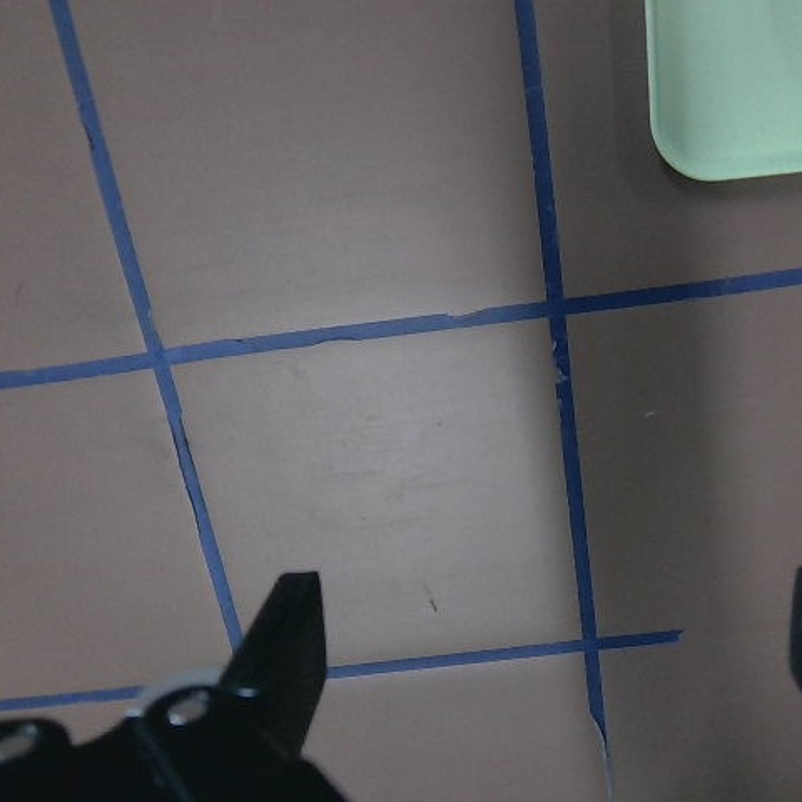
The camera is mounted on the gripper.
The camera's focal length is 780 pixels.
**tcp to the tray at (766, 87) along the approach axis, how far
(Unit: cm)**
29.2 centimeters.

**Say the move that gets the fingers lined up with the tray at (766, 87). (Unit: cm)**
12.2 centimeters right and 14.7 centimeters up.

